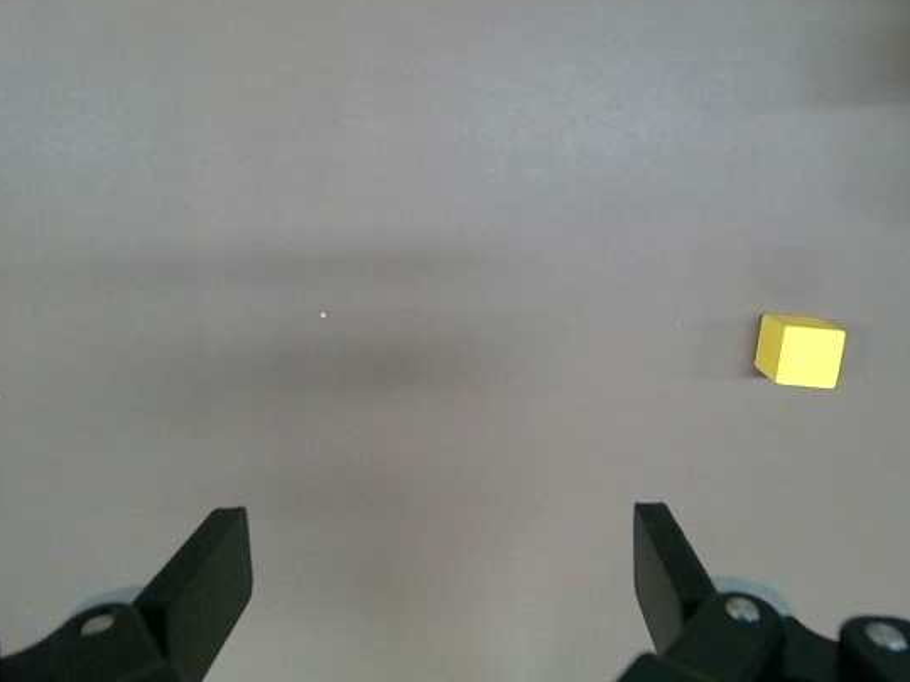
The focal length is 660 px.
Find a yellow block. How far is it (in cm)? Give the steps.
Pixel: (802, 348)
Opposite edges: (795, 385), (804, 318)
Apparent size = sqrt((804 - 795)^2 + (385 - 318)^2) = 68 px
Physical size: about 5.5 cm
Distance from the camera = focal length * physical size / apparent size = 660 * 5.5 / 68 = 53.4 cm
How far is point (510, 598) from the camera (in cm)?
62.4
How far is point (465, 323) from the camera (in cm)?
58.0
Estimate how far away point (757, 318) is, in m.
0.574
